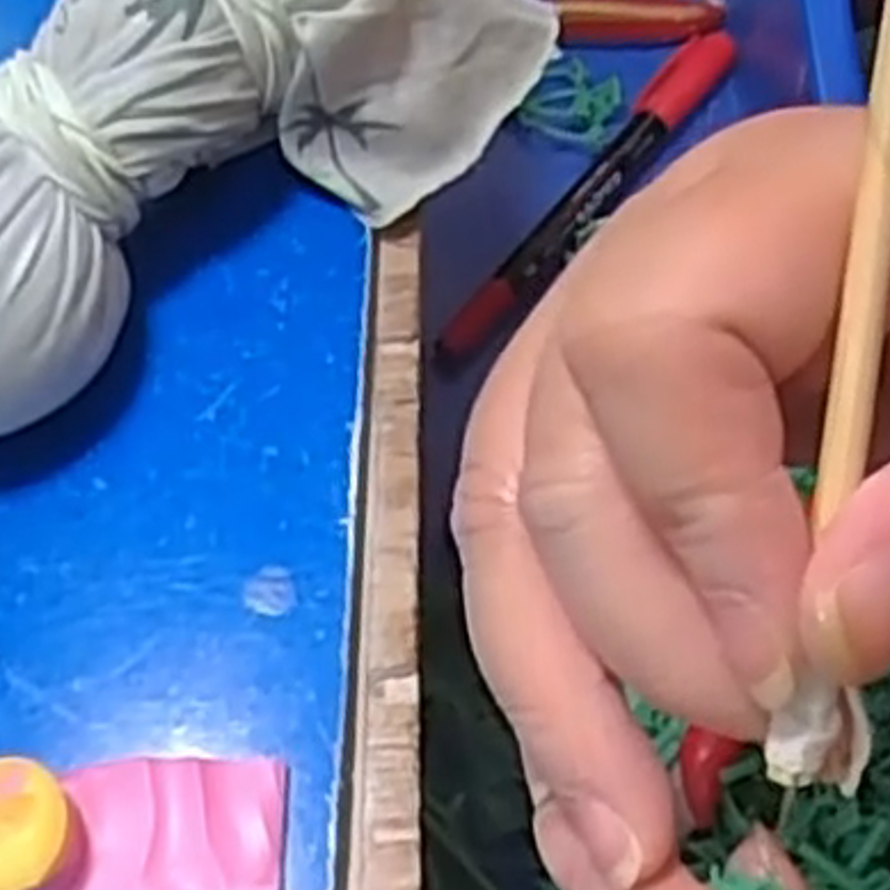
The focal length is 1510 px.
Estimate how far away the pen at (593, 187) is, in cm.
44.0
